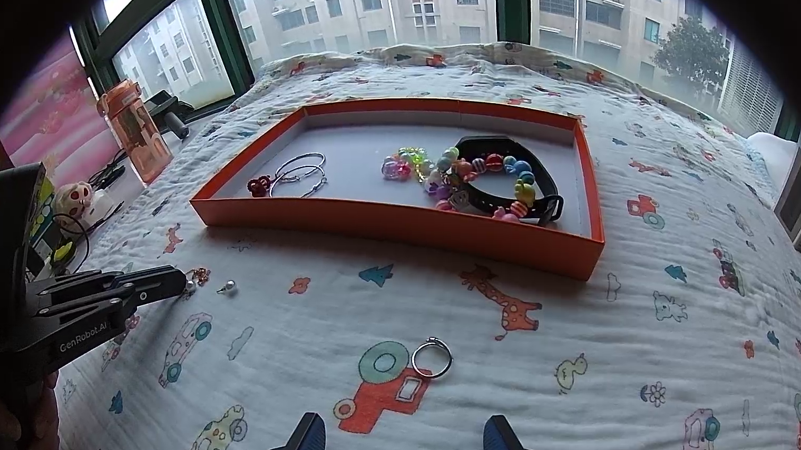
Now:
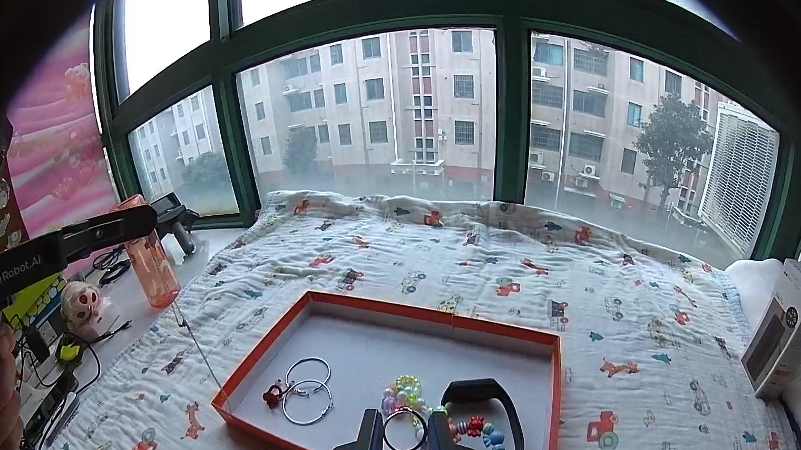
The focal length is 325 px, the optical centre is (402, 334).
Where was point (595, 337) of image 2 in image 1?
[619, 142]
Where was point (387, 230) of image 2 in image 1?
[387, 71]
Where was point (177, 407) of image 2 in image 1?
[158, 234]
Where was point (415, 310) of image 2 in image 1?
[418, 102]
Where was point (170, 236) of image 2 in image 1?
[164, 129]
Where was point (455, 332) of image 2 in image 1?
[464, 119]
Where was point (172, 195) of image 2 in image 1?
[162, 92]
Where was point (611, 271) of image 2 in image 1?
[628, 106]
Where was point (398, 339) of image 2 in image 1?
[400, 130]
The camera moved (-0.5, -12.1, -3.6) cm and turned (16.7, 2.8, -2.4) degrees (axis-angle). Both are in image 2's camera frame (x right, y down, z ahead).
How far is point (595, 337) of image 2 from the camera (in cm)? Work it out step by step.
Same point in image 1: (619, 142)
Lens distortion: too large to triangulate
Depth by eye ≈ 34.2 cm
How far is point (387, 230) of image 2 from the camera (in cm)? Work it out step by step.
Same point in image 1: (387, 71)
Lens distortion: too large to triangulate
Depth by eye ≈ 55.5 cm
